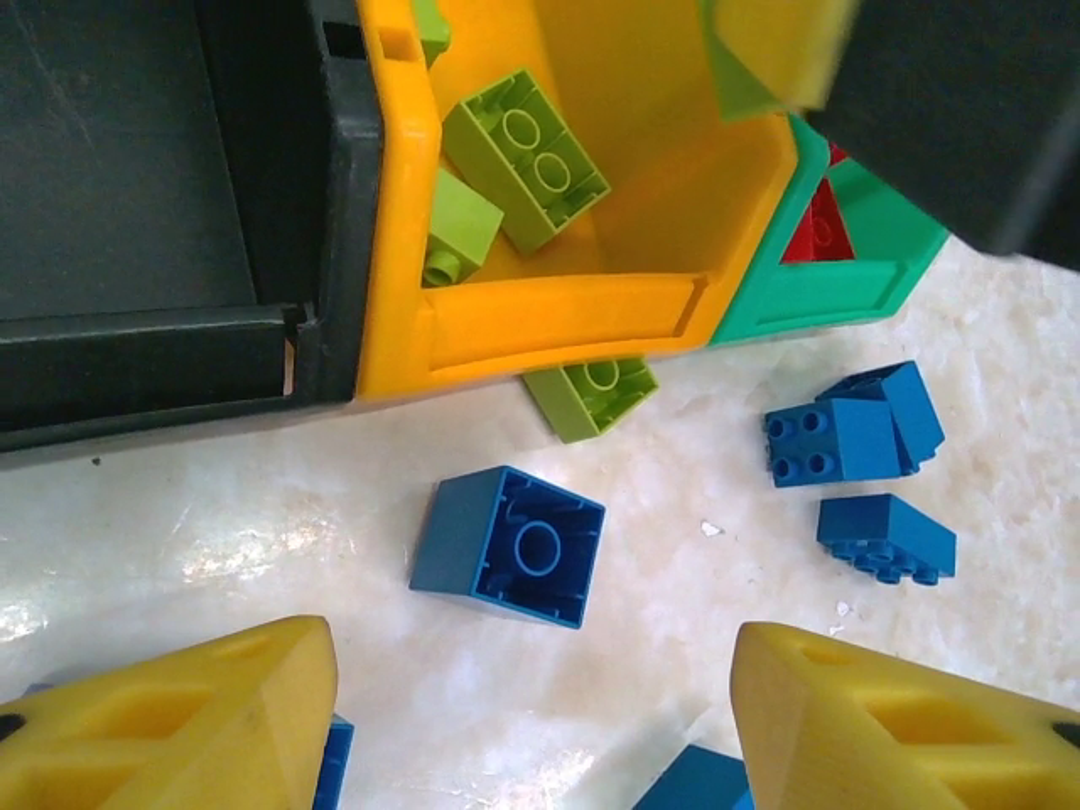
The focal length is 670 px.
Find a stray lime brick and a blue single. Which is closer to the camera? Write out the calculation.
Stray lime brick: pixel (591, 392), depth ≈ 20.6 cm
Blue single: pixel (886, 537), depth ≈ 25.3 cm
Depths: 20.6 < 25.3
Closer: stray lime brick
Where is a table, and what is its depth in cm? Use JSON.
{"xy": [203, 523], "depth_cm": 16.1}
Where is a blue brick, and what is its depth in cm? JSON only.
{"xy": [507, 544], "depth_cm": 16.6}
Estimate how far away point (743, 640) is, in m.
0.091
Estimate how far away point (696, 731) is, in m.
0.227
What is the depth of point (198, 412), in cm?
13.5
